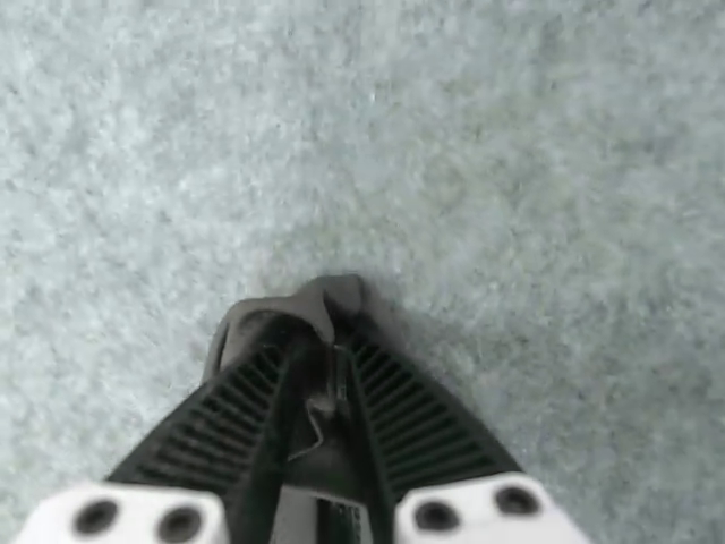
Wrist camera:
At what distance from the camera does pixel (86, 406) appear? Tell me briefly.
It's 140 mm away.
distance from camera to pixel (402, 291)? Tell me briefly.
Its depth is about 120 mm.
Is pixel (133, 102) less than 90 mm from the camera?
nope
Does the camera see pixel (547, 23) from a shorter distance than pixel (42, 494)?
yep
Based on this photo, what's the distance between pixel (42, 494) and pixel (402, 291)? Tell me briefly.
Estimated: 119 mm.
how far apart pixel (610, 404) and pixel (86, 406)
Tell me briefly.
The distance is about 132 mm.
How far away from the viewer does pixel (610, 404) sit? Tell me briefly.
Approximately 114 mm.
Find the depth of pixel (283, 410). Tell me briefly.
Depth: 102 mm.
